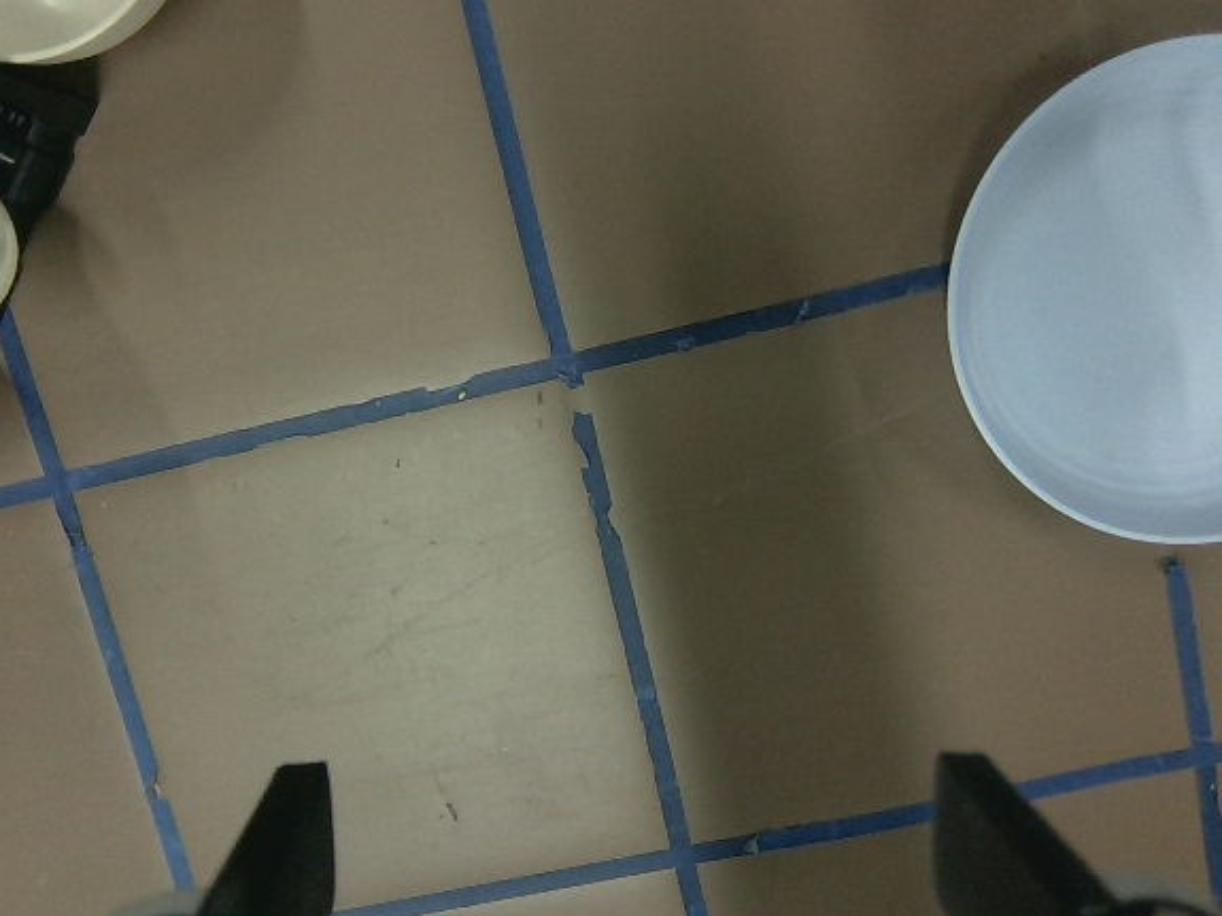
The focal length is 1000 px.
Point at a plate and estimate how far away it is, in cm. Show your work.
Position in the image: (1087, 260)
Endpoints: (1084, 75), (1084, 521)
Size in the image = 521 − 75 = 446 px
Physical size ≈ 18.4 cm
Depth = focal length × physical size ÷ size in the image = 1000 × 18.4 ÷ 446 = 41.3 cm
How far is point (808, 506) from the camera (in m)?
0.445
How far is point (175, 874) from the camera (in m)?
0.492
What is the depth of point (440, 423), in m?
0.444
